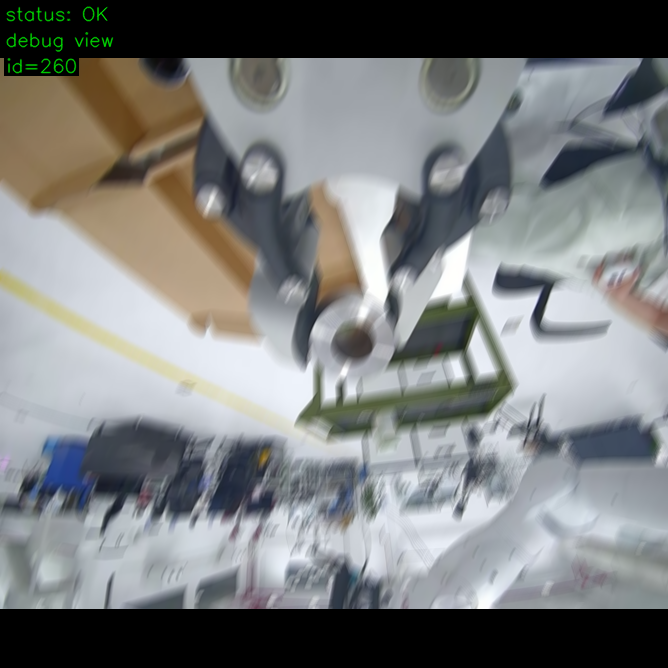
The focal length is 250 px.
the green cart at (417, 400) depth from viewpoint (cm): 81
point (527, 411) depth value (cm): 385
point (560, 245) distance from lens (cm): 48
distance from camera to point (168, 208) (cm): 32
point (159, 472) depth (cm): 302
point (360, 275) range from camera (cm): 54
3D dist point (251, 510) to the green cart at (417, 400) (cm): 427
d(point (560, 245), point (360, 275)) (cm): 41
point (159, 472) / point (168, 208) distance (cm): 386
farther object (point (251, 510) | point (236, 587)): point (236, 587)
